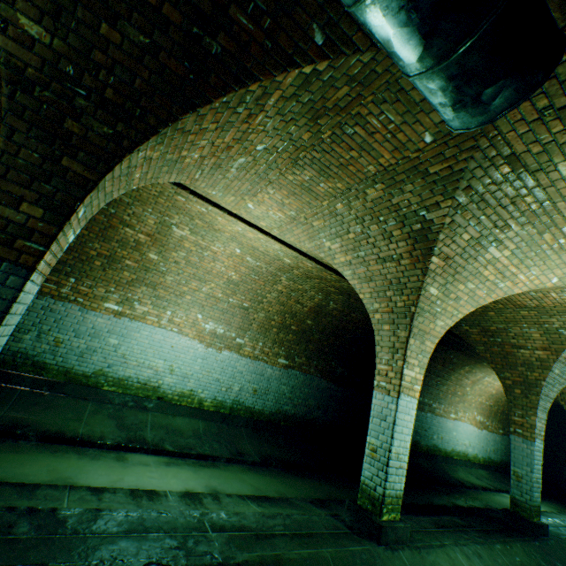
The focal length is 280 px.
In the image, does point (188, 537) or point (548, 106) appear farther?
point (188, 537)

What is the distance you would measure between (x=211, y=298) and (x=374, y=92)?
624 cm

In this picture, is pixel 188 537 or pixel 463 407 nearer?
pixel 188 537

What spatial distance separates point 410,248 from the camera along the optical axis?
13.5 feet

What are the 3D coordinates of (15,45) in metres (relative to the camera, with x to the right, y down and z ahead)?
(-1.91, -1.69, 2.02)

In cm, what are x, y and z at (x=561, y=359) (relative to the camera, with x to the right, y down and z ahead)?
(620, 171, 631)

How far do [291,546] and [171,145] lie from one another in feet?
14.4

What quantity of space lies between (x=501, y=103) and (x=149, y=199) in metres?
6.02

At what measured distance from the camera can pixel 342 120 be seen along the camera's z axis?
3074mm

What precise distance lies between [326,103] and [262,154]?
1135mm

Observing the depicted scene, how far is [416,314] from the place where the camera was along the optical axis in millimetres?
4336

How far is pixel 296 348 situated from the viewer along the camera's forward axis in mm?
9219

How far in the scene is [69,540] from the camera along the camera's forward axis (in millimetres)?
2240

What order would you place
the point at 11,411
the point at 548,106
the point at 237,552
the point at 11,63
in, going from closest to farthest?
1. the point at 11,63
2. the point at 548,106
3. the point at 237,552
4. the point at 11,411

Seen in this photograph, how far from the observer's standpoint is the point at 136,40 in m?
2.17

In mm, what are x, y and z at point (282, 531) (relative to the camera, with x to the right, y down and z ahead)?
(-5, 2875, 3279)

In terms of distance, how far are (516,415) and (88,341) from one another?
33.6 feet

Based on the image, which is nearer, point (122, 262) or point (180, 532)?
point (180, 532)

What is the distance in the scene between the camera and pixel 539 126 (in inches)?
97.1

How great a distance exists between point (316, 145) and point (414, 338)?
3.17 m

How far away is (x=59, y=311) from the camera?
6188 millimetres

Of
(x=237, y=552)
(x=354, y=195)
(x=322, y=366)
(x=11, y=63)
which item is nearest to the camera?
(x=11, y=63)

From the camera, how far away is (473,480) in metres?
12.1
